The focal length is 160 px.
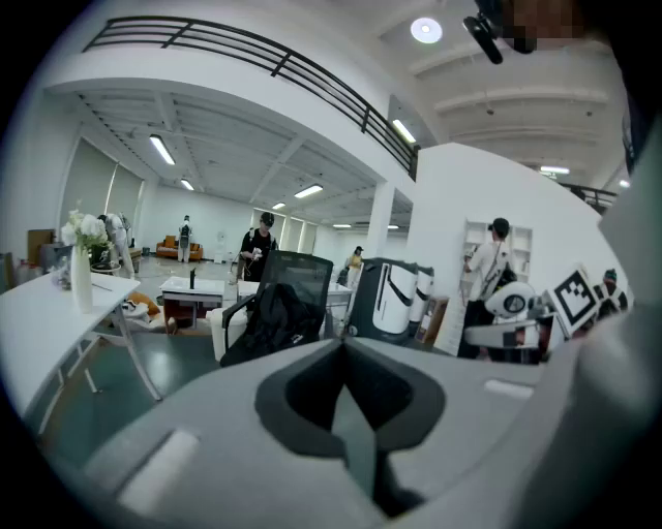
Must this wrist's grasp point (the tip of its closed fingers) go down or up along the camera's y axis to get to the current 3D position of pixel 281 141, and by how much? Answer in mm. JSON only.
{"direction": "up", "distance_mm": 1962}

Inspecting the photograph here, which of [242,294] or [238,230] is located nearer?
[242,294]

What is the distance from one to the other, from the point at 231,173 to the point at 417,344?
5225 mm

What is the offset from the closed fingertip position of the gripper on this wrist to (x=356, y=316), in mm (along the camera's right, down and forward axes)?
(253, 609, 1762)

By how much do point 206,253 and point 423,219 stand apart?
22.511 ft

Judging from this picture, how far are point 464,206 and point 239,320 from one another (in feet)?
11.288

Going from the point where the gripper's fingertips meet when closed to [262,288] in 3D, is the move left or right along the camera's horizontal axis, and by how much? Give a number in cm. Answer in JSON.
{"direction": "left", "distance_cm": 50.2}

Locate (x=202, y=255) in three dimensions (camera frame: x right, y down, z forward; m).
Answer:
(-4.918, -0.286, 4.765)

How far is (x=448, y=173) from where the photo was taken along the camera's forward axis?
92.33 inches

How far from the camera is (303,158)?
97.19 inches

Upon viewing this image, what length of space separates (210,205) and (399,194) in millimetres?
6157

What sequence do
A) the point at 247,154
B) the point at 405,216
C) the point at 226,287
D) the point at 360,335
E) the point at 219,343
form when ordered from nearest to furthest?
1. the point at 219,343
2. the point at 360,335
3. the point at 247,154
4. the point at 226,287
5. the point at 405,216

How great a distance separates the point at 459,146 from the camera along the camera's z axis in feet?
6.973

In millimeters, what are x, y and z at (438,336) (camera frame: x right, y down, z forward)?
(1400, 997, 1796)

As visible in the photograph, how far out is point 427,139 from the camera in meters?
2.663

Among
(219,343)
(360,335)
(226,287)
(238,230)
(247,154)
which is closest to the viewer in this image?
(219,343)

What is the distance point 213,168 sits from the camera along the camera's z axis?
2969mm

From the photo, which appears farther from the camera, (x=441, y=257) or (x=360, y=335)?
(x=441, y=257)

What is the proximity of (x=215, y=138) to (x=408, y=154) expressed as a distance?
3744 mm

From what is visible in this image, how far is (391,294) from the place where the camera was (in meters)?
1.687

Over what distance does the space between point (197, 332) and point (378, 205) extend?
296.1cm

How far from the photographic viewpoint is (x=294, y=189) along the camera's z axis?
13.498 feet

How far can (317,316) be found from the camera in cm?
98.0

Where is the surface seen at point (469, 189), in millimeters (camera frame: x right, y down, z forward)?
(2316, -1283, 2068)

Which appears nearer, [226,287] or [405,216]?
[226,287]

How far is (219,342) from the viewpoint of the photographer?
0.953 m

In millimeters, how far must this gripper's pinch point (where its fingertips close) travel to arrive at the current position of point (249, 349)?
768
